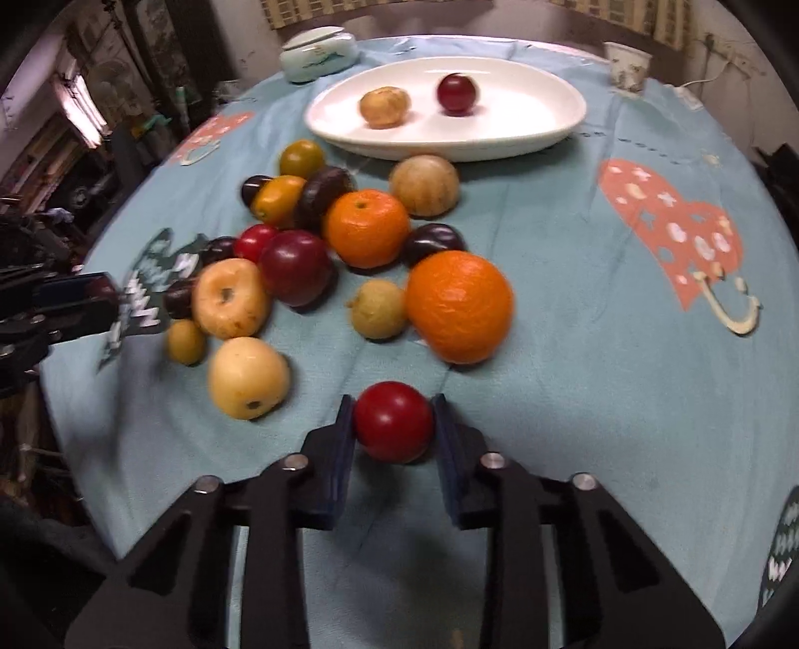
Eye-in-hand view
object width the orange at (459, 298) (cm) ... 4
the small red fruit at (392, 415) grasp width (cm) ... 3
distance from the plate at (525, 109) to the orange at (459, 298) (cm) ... 25
